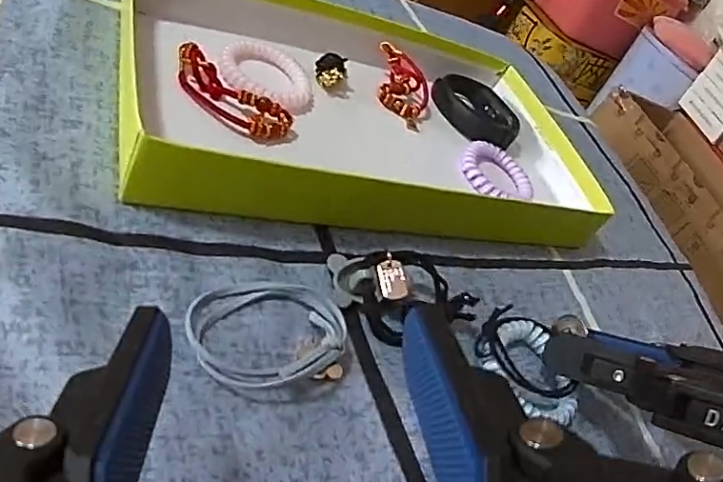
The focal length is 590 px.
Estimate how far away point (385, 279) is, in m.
0.226
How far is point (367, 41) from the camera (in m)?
0.370
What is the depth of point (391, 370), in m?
0.209
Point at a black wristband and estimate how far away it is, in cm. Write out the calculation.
Position in the image: (495, 121)
Endpoints: (439, 79), (511, 143)
Apparent span = √((511 - 439)² + (143 - 79)²) = 96 px
Actual span ≈ 6.3 cm
Distance from the camera = focal length × actual span / apparent span = 590 × 6.3 / 96 = 38.7 cm
